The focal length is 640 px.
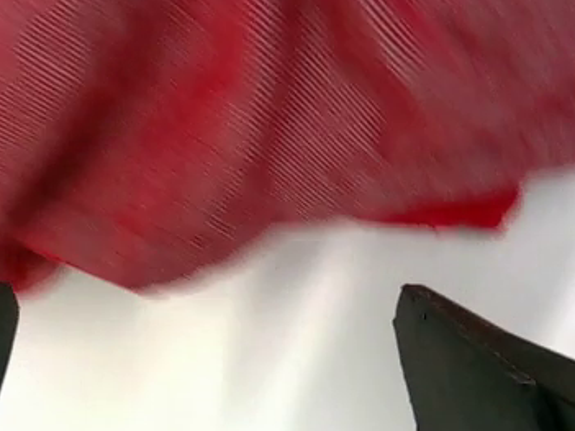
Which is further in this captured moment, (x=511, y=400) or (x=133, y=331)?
(x=133, y=331)

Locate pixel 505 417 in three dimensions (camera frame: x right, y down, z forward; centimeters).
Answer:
(3.1, 2.9, 9.4)

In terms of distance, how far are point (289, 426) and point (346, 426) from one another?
0.038 metres

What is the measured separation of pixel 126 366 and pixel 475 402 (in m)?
0.364

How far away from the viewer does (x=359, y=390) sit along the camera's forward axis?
38.2cm

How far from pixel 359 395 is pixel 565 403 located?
31.7 centimetres

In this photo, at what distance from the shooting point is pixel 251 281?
378mm

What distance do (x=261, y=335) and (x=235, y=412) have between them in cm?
6.5

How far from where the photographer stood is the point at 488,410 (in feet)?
0.327

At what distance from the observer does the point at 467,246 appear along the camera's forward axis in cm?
33.4

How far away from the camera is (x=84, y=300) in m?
0.422

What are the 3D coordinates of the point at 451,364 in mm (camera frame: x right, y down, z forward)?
(29, 26, 115)

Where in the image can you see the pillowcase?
(239, 35)

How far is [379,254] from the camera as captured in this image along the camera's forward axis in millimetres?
349

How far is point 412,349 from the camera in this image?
5.54 inches

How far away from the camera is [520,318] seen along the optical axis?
0.340 m

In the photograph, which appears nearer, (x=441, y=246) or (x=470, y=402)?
(x=470, y=402)
